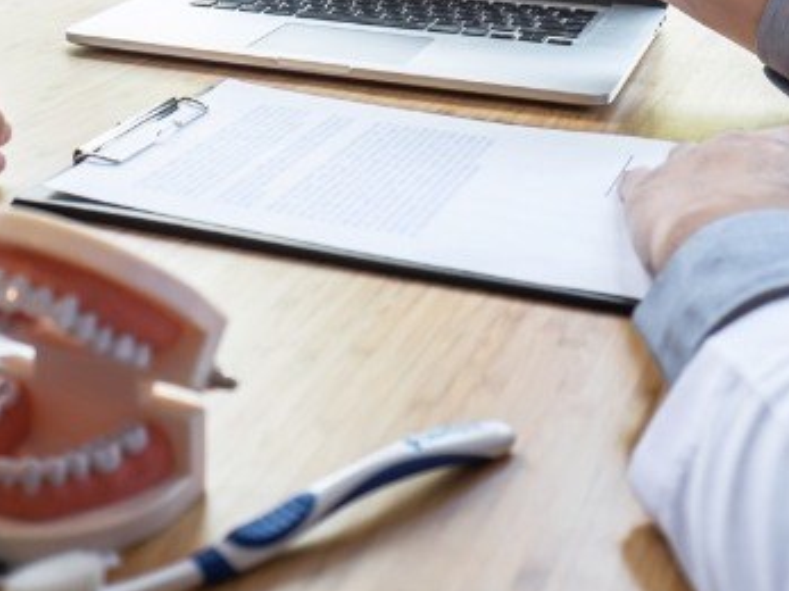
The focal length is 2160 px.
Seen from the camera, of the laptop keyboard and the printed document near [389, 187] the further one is the laptop keyboard.
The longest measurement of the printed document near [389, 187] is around 26 cm.
